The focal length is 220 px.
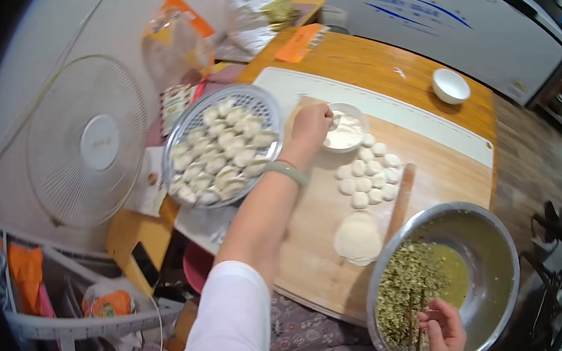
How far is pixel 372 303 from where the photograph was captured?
29.8 cm

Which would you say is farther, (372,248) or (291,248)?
(291,248)

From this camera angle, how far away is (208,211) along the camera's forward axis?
1.826ft

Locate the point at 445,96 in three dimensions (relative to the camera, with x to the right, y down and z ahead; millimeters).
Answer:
(464, -241, 480)

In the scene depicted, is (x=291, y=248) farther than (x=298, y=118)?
Yes

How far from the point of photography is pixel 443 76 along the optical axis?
2.061 feet

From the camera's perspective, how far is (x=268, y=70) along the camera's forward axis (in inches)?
27.80

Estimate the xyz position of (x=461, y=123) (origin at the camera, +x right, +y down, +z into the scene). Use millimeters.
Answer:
(540, -170, 492)

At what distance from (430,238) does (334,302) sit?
25.1 centimetres

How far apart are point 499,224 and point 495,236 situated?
27mm

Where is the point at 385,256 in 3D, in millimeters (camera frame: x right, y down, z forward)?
(168, 134, 315)

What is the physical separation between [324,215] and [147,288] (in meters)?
0.689

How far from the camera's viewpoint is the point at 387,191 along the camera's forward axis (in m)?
0.455

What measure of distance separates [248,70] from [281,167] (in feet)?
1.878

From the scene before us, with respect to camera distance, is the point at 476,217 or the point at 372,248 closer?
the point at 476,217

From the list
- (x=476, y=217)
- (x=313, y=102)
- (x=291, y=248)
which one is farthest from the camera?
(x=313, y=102)

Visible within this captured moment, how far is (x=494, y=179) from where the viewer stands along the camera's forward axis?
0.409 metres

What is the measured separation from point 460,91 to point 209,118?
78.4 centimetres

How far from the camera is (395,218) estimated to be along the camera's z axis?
422 millimetres

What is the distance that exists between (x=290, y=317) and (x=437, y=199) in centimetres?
43.9

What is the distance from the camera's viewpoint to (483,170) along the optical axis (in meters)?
0.413

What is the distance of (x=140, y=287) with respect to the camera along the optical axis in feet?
2.066

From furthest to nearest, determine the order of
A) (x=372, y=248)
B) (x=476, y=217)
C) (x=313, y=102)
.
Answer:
(x=313, y=102) → (x=372, y=248) → (x=476, y=217)
